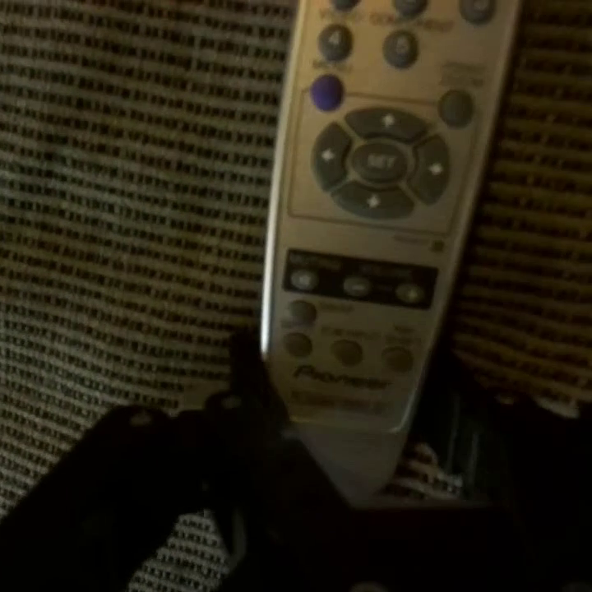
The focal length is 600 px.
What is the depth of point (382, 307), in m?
0.131
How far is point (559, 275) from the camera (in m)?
0.143
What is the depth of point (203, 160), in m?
0.155
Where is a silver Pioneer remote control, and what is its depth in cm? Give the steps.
Location: (397, 75)
Endpoints: (269, 218), (460, 255)
Span in the image = √((460 − 269)² + (255 − 218)²) = 195 px
Real span ≈ 4.0 cm
Depth = focal length × real span ÷ span in the image = 600 × 4.0 ÷ 195 = 12.3 cm
